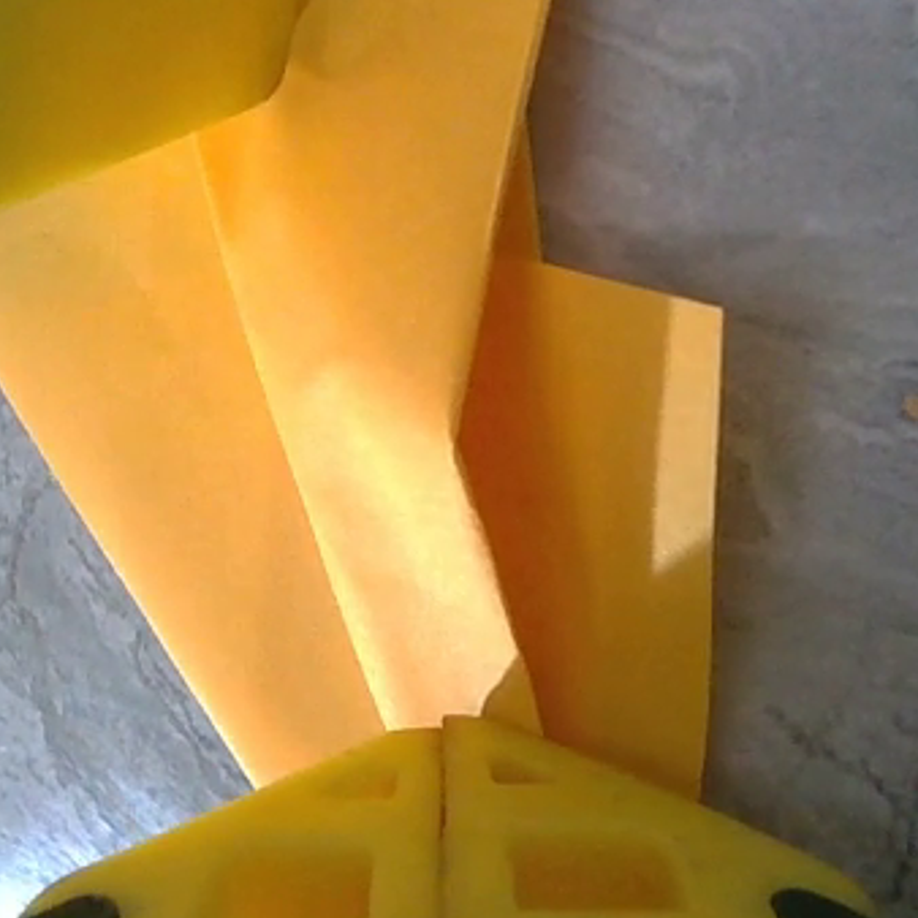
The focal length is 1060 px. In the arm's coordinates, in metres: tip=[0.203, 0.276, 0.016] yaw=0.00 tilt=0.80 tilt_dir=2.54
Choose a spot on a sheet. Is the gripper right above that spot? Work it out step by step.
Sheet: pixel (378, 349)
Going straight down, the gripper lands at: (470, 767)
Offset right in the picture: about -0.004 m
Offset up in the picture: about 0.038 m
Picture right, in the arm's axes = (cos(yaw), sin(yaw)) = (cos(0.00), sin(0.00)) = (1.000, 0.000)
Picture up, in the arm's axes = (-sin(yaw), cos(yaw)) = (0.000, 1.000)
Move = offset right * picture right + offset up * picture up = -0.004 * (1.000, 0.000) + 0.038 * (0.000, 1.000) = (-0.004, 0.038) m
Goal = tip + move = (0.203, 0.276) + (-0.004, 0.038) = (0.199, 0.314) m
Distance to move = sqrt((-0.004)^2 + 0.038^2) = 0.038 m
Lined up (within 0.02 m)? 0.038 >= 0.02, so no
